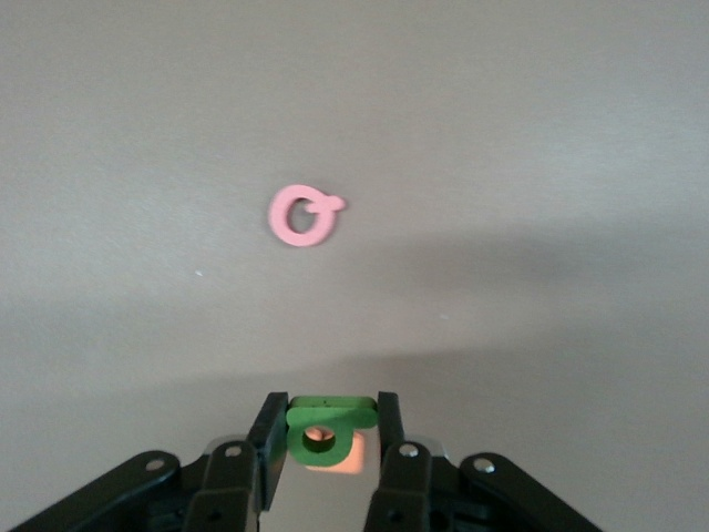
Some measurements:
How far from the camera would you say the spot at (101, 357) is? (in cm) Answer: Approximately 23.8 cm.
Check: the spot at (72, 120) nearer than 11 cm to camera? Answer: Nope.
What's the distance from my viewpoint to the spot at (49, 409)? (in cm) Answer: Approximately 24.0 cm.
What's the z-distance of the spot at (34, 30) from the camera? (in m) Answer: Approximately 0.227 m.
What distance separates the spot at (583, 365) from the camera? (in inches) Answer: Approximately 9.4 in.
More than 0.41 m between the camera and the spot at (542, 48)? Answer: Nope.
